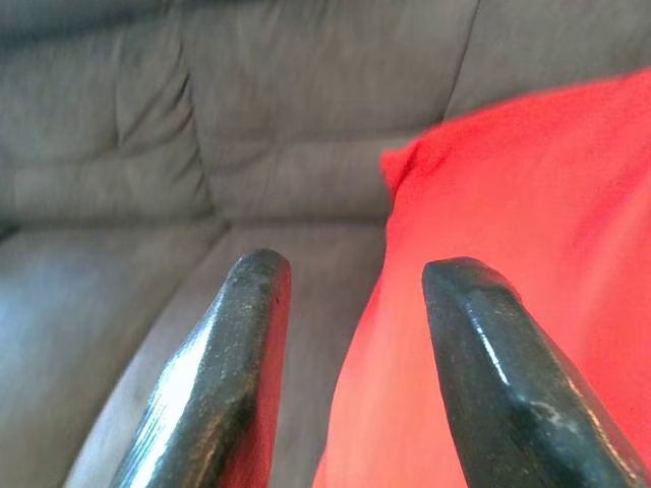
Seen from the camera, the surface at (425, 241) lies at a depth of 14.3 inches.
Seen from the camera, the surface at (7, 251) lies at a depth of 31.4 inches.
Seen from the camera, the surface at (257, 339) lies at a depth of 2.5 inches.
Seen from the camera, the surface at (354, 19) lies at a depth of 19.3 inches.
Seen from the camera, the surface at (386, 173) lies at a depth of 21.0 inches.
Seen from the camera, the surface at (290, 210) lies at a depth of 24.5 inches.
